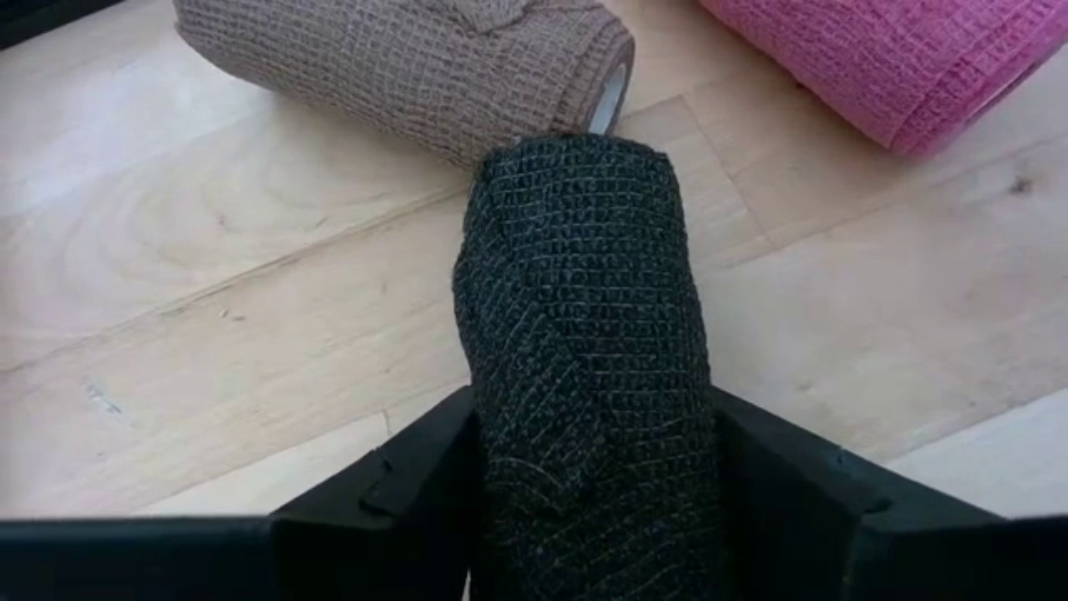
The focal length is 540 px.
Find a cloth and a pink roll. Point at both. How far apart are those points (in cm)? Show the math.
Cloth: at (579, 324), depth ≈ 7.8 cm
Pink roll: at (910, 64), depth ≈ 9.7 cm
Offset in the image plane ≈ 7.7 cm
Depth offset = 9.7 − 7.8 = 1.9 cm
Straight-line distance = √(offset in the image plane² + depth offset²) = √(7.7² + 1.9²) = 7.9 cm
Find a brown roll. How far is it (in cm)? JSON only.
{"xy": [469, 74], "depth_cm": 10.7}
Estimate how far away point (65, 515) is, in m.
0.123
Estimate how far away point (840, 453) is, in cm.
7.3
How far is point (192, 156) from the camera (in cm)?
15.2
